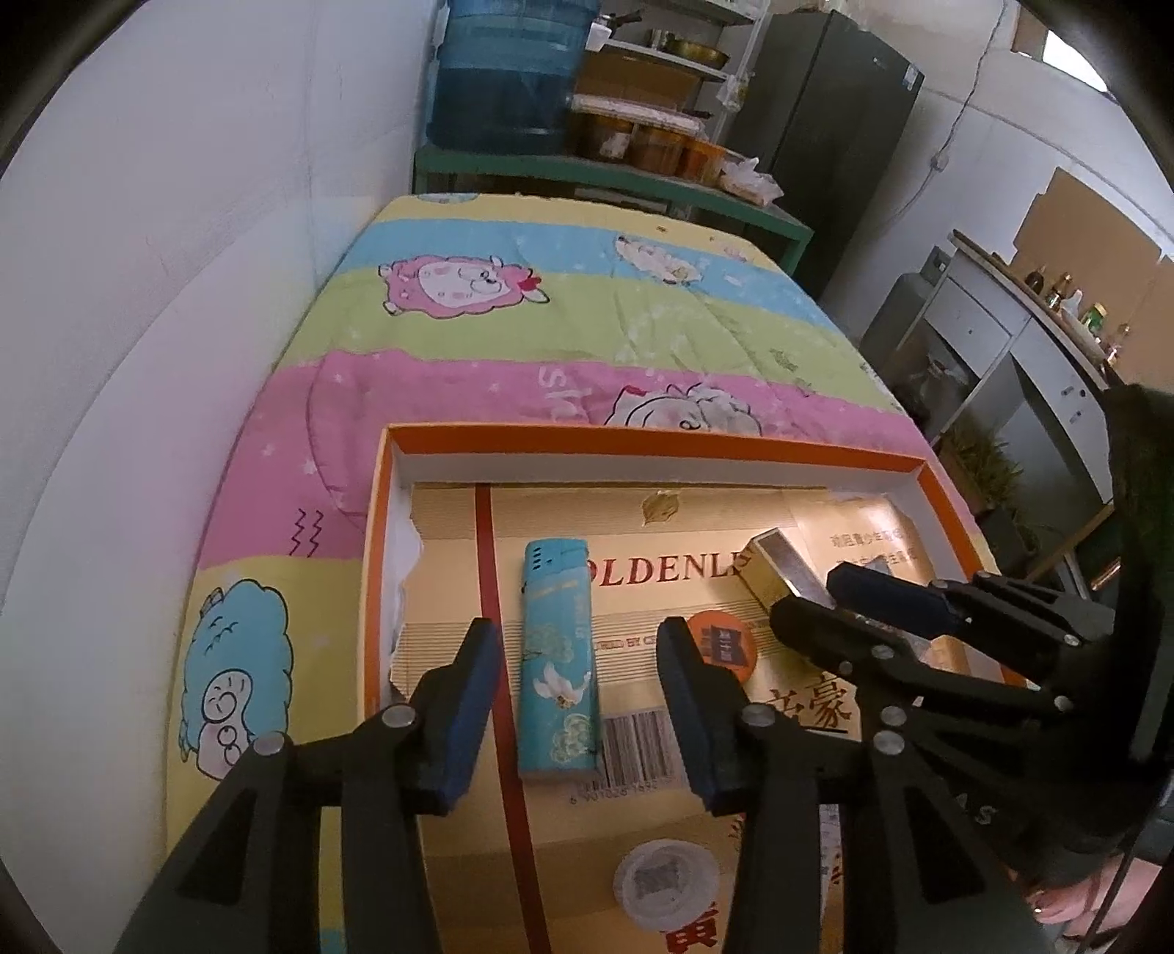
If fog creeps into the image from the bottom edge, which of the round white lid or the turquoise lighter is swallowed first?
The round white lid
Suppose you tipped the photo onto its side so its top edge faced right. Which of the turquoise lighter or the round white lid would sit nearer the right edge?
The turquoise lighter
